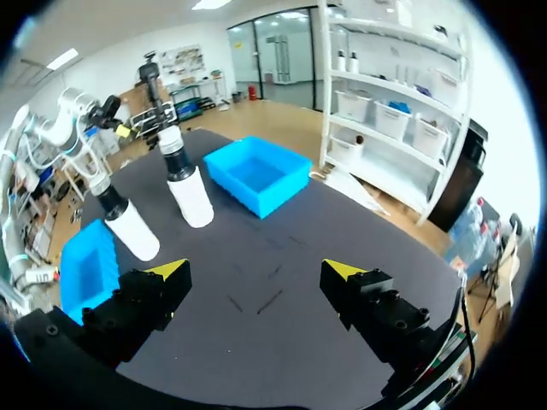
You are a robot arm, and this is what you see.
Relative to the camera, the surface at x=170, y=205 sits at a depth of 17.2 inches.
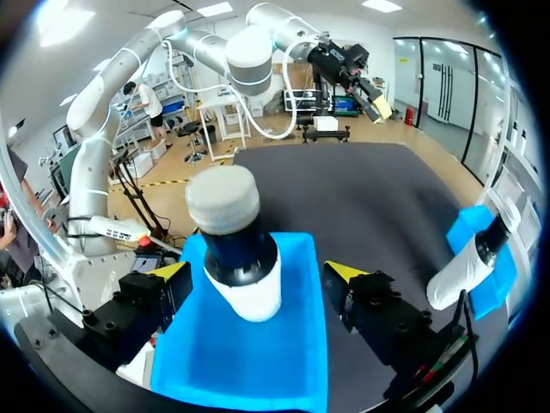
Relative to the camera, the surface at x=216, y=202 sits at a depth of 3.3 inches.
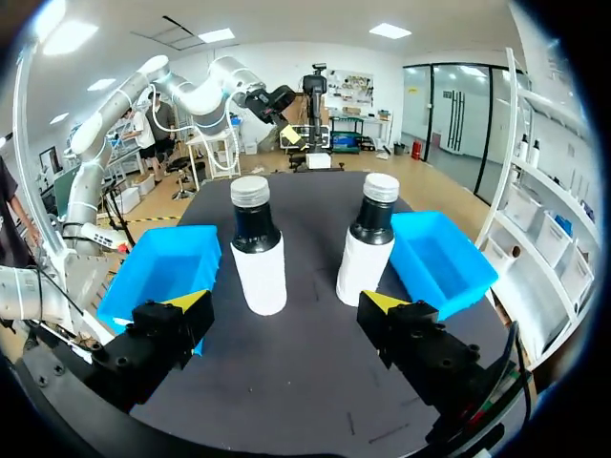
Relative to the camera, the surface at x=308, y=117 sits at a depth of 94.7 inches.
